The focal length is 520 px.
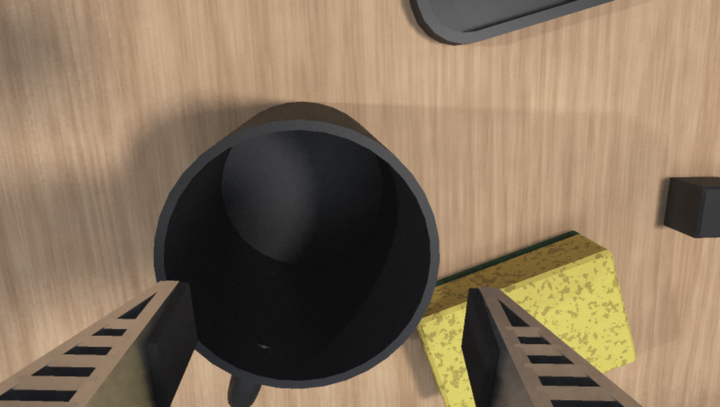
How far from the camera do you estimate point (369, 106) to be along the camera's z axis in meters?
0.267

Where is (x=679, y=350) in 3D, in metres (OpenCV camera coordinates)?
(0.196, 0.090, 0.320)

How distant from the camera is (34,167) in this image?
25.8cm

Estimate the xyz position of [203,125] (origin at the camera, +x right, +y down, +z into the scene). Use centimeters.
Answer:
(-7.8, -3.9, 26.1)

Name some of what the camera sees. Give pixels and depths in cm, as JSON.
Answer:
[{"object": "sponge", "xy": [547, 289], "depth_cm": 26.0}, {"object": "block", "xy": [694, 206], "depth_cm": 27.3}, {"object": "mug", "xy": [299, 250], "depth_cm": 27.7}]

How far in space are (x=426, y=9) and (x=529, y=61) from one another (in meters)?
0.064

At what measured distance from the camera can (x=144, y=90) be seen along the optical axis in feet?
0.834

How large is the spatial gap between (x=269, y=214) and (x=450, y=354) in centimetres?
11.6

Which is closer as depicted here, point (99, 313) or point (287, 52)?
point (287, 52)

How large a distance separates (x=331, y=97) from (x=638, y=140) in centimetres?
16.9

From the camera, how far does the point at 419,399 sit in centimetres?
31.0

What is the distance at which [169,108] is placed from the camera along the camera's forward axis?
0.257 m

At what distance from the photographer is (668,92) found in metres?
0.280

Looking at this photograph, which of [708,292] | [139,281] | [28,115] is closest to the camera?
[28,115]

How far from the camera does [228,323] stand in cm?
19.0

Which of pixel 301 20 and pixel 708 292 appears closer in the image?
pixel 301 20

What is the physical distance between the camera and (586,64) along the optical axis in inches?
10.73

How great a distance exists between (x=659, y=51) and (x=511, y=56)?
0.263 feet
